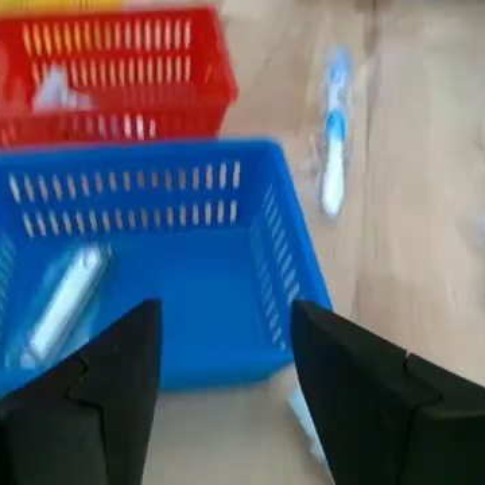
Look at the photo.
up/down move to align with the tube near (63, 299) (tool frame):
down by 41 mm
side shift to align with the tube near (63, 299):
left by 71 mm
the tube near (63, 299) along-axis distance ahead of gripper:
93 mm
